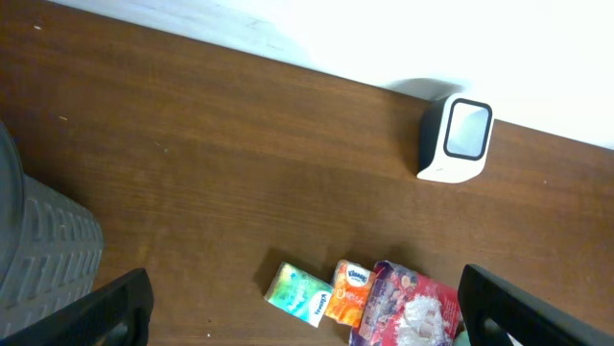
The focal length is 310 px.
How long is the orange tissue pack in reality?
A: 46.9 centimeters B: 14.1 centimeters C: 25.7 centimeters D: 7.7 centimeters

D

Which is closer: the orange tissue pack, the grey bin?
A: the grey bin B: the orange tissue pack

A

Check whether the width of the orange tissue pack is under 10 centimeters.
A: No B: Yes

B

